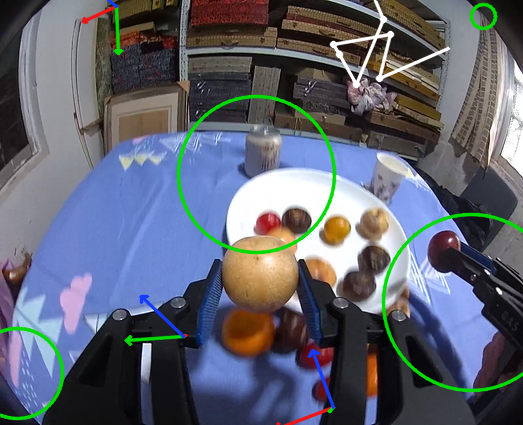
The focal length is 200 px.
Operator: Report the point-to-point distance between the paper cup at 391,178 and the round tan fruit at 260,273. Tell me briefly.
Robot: roughly 13.1 inches
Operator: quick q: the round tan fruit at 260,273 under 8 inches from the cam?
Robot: Yes.
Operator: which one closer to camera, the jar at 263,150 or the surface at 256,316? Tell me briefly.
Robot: Should be the surface at 256,316.
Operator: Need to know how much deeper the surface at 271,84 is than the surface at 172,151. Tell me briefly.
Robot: Around 24.5 inches deeper.
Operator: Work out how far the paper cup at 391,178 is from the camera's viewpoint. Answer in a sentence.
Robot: It's about 12.0 inches away.
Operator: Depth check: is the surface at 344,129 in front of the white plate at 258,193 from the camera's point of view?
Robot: No.
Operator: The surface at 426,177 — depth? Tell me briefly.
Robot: 45.8 inches, roughly.
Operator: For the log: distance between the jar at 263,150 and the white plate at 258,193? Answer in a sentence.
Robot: I'd say 3.2 inches.
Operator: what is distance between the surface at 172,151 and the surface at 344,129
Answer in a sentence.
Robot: I'd say 46.3 inches.
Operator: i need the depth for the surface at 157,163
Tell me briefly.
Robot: Close to 15.3 inches.
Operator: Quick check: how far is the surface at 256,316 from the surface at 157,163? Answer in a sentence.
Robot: That's roughly 14.9 inches.
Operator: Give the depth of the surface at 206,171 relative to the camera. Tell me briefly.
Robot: 14.9 inches or so.
